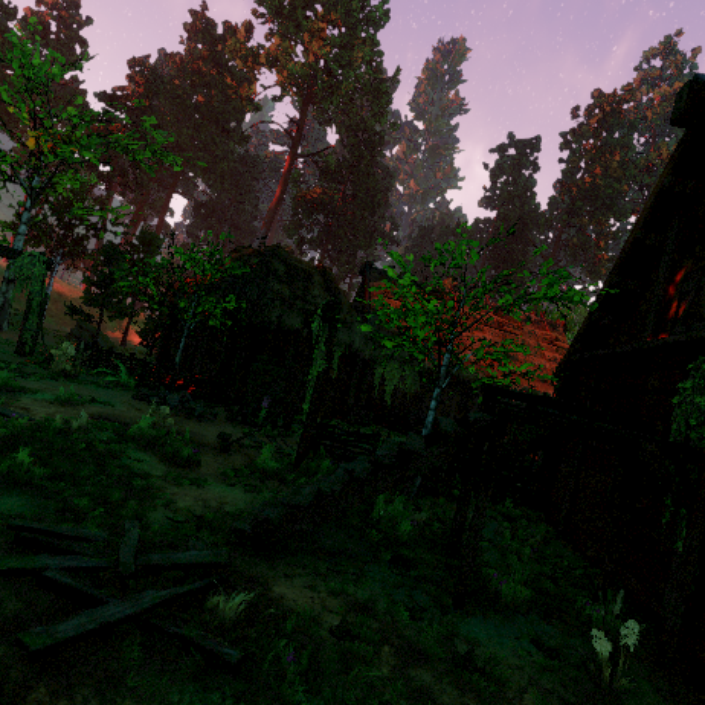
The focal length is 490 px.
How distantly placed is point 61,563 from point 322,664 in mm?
2330

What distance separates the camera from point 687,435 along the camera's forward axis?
6.11 metres

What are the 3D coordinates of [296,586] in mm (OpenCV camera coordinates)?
(-536, 2286, 4713)

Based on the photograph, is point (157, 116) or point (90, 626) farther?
point (157, 116)

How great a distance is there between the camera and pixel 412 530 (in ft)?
21.7

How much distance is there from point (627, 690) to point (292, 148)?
6052 cm

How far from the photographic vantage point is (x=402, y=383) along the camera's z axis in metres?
22.8

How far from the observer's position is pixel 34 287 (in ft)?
59.3

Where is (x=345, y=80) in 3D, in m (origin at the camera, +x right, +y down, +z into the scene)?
(-0.61, -27.22, 49.71)

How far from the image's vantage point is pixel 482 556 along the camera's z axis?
6720 millimetres

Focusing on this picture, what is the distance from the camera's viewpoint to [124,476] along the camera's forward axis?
660 cm

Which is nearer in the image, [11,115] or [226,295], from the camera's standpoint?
[226,295]

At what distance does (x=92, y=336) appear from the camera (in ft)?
104

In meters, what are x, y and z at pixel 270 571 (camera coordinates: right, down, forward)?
(-0.82, 2.23, 4.92)

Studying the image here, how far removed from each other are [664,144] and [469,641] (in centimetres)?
6936

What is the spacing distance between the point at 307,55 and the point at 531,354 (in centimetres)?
4264

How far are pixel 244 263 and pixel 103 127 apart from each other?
36296 mm

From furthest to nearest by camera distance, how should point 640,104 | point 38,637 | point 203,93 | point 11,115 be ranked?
point 640,104 → point 203,93 → point 11,115 → point 38,637

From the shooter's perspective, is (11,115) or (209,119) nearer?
(11,115)

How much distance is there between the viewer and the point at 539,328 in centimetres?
2796

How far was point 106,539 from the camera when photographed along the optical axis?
15.4 feet

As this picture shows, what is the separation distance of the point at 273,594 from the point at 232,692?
4.07 ft

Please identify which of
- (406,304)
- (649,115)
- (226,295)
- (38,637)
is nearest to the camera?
(38,637)
